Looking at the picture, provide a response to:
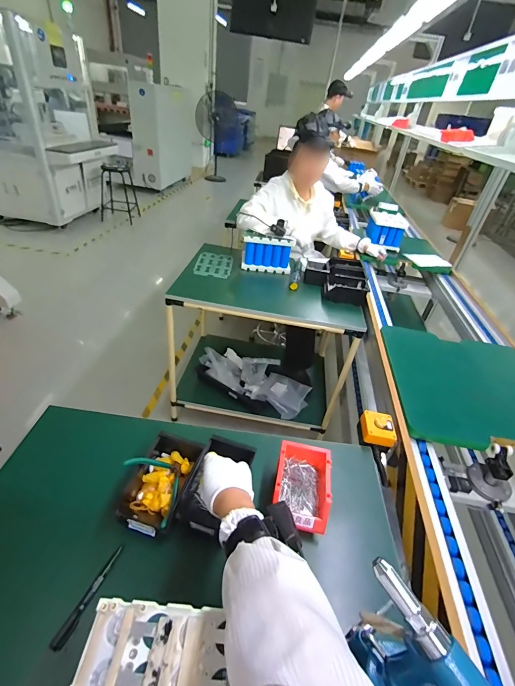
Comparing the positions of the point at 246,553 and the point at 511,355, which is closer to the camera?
the point at 246,553

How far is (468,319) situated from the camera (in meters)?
1.523

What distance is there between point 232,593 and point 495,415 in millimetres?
1201

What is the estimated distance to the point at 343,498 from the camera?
2.653ft

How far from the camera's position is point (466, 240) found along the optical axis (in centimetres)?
204.4

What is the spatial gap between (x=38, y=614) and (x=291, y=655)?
0.538 meters

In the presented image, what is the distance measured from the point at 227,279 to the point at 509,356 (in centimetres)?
120.8

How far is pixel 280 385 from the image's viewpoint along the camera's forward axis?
6.042 ft

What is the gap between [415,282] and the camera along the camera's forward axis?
84.36 inches

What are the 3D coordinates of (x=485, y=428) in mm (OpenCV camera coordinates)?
(839, 317, 1201)

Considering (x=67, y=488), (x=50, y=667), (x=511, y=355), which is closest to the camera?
(x=50, y=667)

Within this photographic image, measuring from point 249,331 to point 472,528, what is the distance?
6.145ft

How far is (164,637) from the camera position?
383 mm

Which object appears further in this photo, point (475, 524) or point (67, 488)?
point (475, 524)

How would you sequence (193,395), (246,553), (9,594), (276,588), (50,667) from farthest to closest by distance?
1. (193,395)
2. (9,594)
3. (50,667)
4. (246,553)
5. (276,588)

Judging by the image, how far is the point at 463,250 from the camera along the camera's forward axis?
6.707 ft

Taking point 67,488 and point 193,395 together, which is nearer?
point 67,488

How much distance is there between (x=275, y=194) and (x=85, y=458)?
1.482m

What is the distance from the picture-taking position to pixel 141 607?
0.400m

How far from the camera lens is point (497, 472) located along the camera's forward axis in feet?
2.861

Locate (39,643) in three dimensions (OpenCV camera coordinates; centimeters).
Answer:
(-34.4, 47.4, 51.4)

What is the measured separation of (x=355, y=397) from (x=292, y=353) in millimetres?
534

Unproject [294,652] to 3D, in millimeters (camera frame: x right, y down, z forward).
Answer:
(34, 286, 301)
